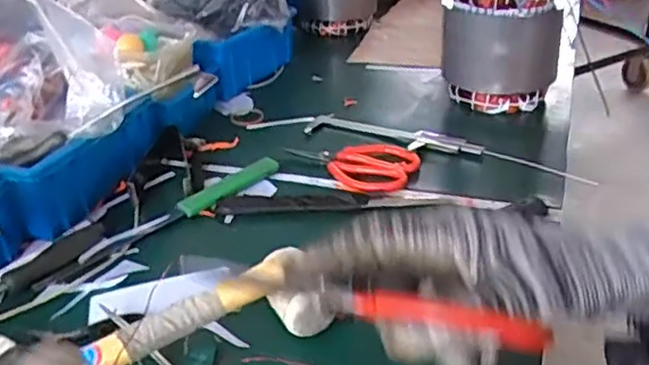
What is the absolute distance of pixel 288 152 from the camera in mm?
793

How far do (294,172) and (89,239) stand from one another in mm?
226

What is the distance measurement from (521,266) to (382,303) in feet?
0.210

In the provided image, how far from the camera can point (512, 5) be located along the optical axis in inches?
30.86

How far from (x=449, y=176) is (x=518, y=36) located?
0.713 ft

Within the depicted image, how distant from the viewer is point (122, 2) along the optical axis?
0.895 metres

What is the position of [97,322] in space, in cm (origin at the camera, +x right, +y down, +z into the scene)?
(-18.7, 11.6, 56.2)

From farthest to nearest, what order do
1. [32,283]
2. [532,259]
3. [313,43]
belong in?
[313,43], [32,283], [532,259]

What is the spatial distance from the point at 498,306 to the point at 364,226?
0.226 feet

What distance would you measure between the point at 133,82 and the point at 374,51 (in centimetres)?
45.2

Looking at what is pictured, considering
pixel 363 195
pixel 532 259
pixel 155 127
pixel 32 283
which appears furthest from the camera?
pixel 155 127

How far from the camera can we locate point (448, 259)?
11.69 inches

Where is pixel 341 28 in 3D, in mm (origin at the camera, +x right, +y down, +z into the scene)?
(32, -266, 1128)

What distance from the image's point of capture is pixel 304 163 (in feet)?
2.491

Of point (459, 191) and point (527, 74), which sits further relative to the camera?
point (527, 74)

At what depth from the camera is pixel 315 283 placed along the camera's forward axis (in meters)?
0.292

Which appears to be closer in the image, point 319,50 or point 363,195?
point 363,195

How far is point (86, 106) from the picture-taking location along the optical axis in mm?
677

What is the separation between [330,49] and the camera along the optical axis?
43.89 inches

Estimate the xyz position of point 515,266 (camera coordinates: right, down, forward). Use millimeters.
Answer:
(85, 37, 283)

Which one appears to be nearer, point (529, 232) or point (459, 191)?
point (529, 232)

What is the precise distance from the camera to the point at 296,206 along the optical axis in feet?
2.238

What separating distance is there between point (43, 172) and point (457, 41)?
515mm
